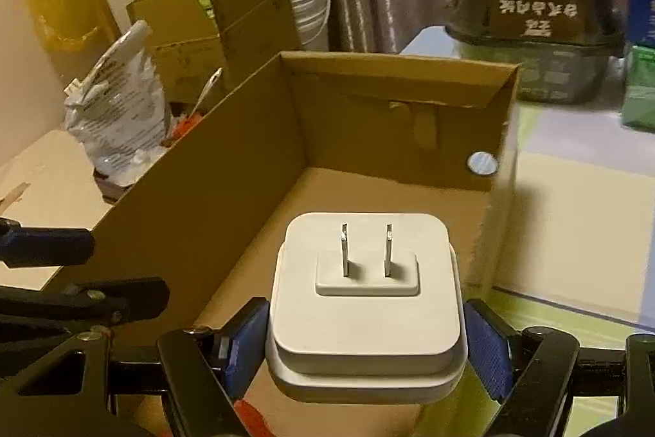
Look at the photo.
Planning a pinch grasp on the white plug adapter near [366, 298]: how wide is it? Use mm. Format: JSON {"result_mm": 51}
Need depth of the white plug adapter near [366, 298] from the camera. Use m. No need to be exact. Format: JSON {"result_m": 0.13}
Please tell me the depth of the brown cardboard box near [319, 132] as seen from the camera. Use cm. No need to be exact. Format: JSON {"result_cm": 45}
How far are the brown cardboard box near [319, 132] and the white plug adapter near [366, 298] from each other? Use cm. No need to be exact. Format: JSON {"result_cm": 34}
